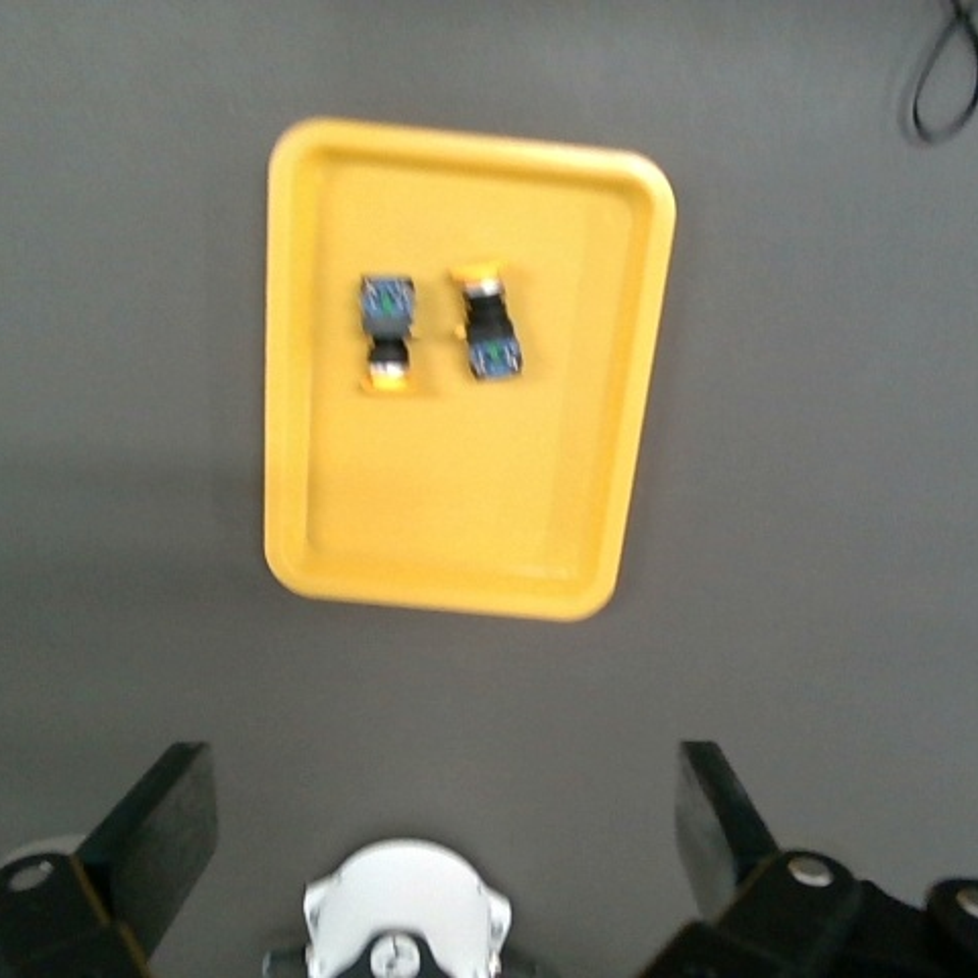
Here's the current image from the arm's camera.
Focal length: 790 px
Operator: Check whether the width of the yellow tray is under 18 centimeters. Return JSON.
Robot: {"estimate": false}
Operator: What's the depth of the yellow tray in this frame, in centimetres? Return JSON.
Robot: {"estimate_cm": 60.6}
